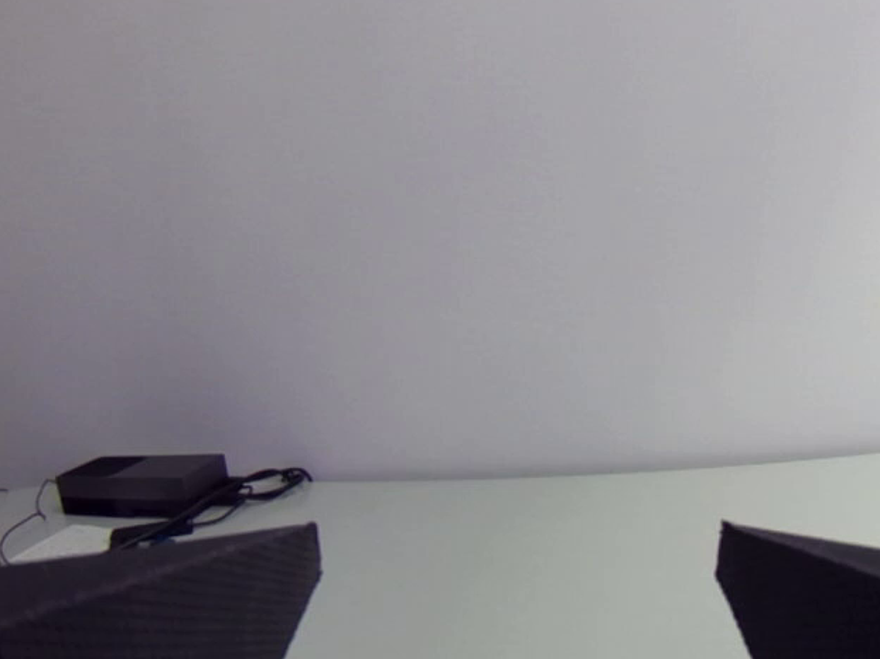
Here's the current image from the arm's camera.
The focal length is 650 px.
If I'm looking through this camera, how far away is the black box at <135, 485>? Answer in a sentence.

Relative to the camera, the black box at <135, 485> sits at a depth of 721 mm.

